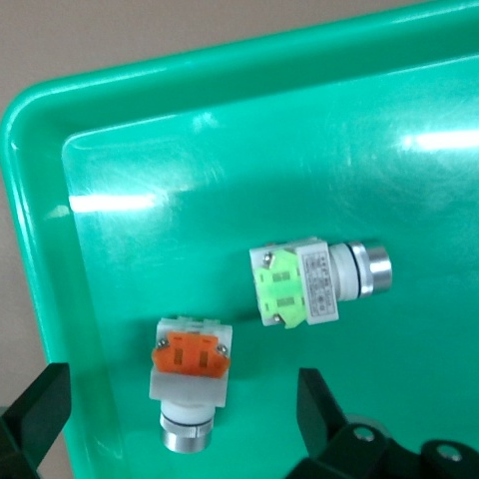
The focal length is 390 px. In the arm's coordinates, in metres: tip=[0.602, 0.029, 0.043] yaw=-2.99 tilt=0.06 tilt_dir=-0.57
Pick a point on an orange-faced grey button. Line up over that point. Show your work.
Orange-faced grey button: at (188, 374)
Going straight down, the gripper lands at: (188, 374)
Offset right in the image ≈ -0.001 m
Offset up in the image ≈ 0.000 m
Image right, in the arm's axes = (cos(yaw), sin(yaw)) = (cos(-2.99), sin(-2.99)) = (-0.989, -0.151)
Image up, in the arm's axes = (-sin(yaw), cos(yaw)) = (0.151, -0.989)
Move = offset right × image right + offset up × image up = -0.001 × (-0.989, -0.151) + 0.000 × (0.151, -0.989) = (0.001, 0.000) m
Target = tip + move = (0.602, 0.029) + (0.001, 0.000) = (0.603, 0.029) m
Distance to move = √(0.001² + 0.000²) = 0.001 m
Already lined up (within 0.02 m)? 0.001 < 0.02, so yes
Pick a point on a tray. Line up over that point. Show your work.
Tray: at (315, 374)
Going straight down, the gripper lands at: (188, 374)
Offset right in the image ≈ 0.051 m
Offset up in the image ≈ 0.014 m
Image right, in the arm's axes = (cos(yaw), sin(yaw)) = (cos(-2.99), sin(-2.99)) = (-0.989, -0.151)
Image up, in the arm's axes = (-sin(yaw), cos(yaw)) = (0.151, -0.989)
Move = offset right × image right + offset up × image up = 0.051 × (-0.989, -0.151) + 0.014 × (0.151, -0.989) = (-0.048, -0.022) m
Target = tip + move = (0.602, 0.029) + (-0.048, -0.022) = (0.554, 0.007) m
Distance to move = √((-0.048)² + (-0.022)²) = 0.053 m
Already lined up (within 0.02 m)? 0.053 ≥ 0.02, so no
